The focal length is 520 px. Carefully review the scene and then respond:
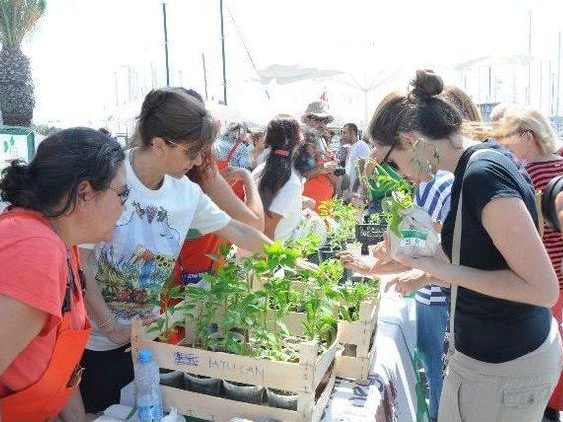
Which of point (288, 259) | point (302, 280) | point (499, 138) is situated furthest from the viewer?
point (499, 138)

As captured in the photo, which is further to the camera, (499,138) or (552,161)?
(552,161)

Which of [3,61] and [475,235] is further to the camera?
[3,61]

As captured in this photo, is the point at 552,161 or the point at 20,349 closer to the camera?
the point at 20,349

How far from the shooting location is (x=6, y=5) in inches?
415

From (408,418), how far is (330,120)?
4372mm

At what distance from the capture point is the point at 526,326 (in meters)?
1.65

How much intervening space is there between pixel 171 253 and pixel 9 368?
0.85m

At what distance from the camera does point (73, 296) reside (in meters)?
1.37

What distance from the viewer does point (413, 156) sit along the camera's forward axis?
1755 mm

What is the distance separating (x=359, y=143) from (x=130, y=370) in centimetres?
622

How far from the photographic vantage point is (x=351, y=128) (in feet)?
28.0

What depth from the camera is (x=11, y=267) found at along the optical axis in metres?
1.07

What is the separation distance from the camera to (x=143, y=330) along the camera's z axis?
1.61 metres

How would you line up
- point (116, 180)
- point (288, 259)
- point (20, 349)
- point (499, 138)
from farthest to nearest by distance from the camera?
point (499, 138) → point (288, 259) → point (116, 180) → point (20, 349)

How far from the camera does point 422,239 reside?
5.54 ft

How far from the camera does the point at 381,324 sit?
253 centimetres

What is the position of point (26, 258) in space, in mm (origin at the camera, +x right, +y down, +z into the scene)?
(-546, 102, 1098)

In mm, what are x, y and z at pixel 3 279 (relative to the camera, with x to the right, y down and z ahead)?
(-571, 141, 1051)

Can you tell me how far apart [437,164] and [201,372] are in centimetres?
101

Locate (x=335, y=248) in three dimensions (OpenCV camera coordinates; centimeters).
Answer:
(36, 25, 346)

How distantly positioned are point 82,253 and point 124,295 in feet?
0.71

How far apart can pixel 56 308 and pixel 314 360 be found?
67 cm
